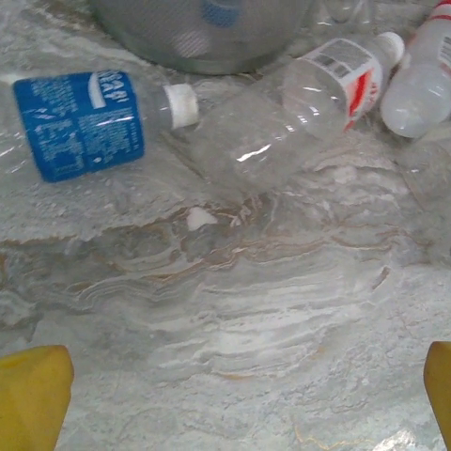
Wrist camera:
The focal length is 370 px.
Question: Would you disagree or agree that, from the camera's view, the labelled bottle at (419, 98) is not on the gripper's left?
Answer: Agree

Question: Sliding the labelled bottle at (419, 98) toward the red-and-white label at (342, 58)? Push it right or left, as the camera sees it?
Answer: Left

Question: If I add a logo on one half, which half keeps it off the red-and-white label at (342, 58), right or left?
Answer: Left

